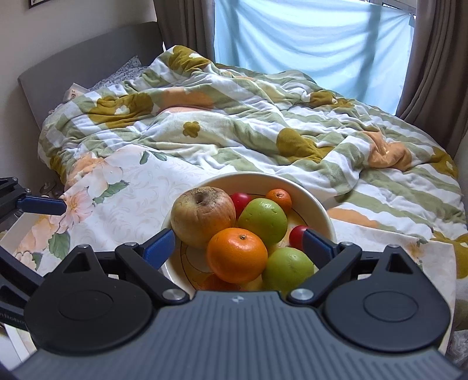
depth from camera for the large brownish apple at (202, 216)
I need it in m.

0.206 m.

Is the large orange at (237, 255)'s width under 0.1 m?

Yes.

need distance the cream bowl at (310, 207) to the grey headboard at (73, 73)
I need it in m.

1.313 m.

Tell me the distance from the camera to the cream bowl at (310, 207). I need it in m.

0.259 m.

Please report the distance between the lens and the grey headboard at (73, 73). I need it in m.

0.844 m.

